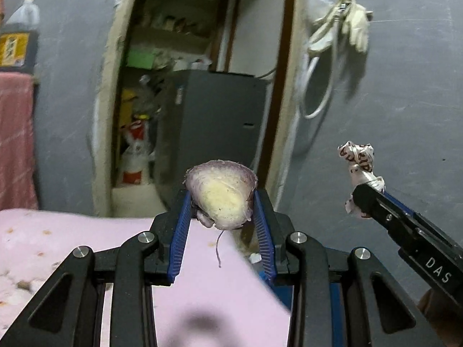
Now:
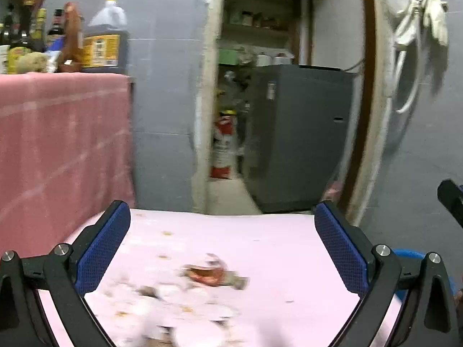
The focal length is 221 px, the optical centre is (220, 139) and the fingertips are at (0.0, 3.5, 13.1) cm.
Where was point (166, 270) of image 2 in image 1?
[41, 266]
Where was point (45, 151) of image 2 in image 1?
out of view
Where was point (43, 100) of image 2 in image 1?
out of view
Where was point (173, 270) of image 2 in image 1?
[47, 267]
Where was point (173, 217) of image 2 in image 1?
[56, 218]
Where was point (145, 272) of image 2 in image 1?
[23, 267]
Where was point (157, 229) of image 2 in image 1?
[39, 228]
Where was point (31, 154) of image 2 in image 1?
out of view
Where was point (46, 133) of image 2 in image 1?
out of view
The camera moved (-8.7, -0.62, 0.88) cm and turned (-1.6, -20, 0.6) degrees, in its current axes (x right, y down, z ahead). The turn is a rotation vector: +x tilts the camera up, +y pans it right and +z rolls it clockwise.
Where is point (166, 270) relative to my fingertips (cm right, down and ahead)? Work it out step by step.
In image 1: (41, 266)
Lens distortion: too large to triangulate
Depth by eye ≈ 24.6 cm
Right of the camera ≈ -7.1 cm
Down from the camera ≈ 17.2 cm
Offset = (right, down, depth) − fingertips = (-7.1, 17.2, 24.6) − (0.0, 3.5, 13.1) = (-7.1, 13.7, 11.5) cm
Between the fingers? no
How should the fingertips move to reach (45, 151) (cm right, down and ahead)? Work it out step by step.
In image 1: out of view, so can't triangulate
Depth by eye ≈ 23.1 cm
Right of the camera ≈ -23.9 cm
Down from the camera ≈ 1.6 cm
Offset = (right, down, depth) − fingertips = (-23.9, 1.6, 23.1) − (0.0, 3.5, 13.1) = (-23.9, -1.9, 10.0) cm
Between the fingers? no
